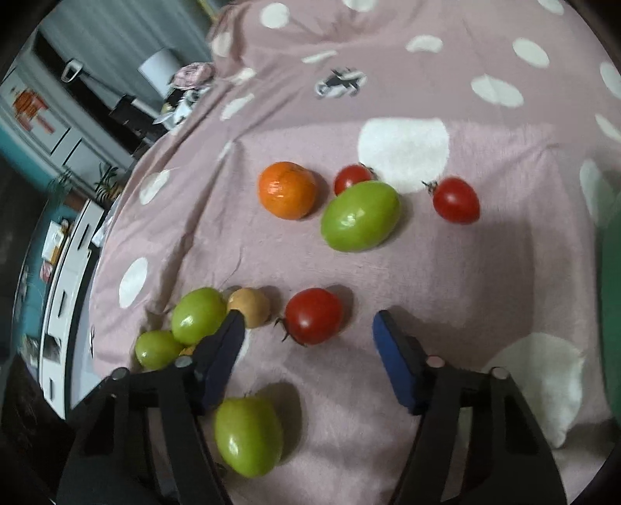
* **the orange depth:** 15.0cm.
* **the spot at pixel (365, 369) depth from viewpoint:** 11.2cm.
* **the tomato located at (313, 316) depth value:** 11.6cm.
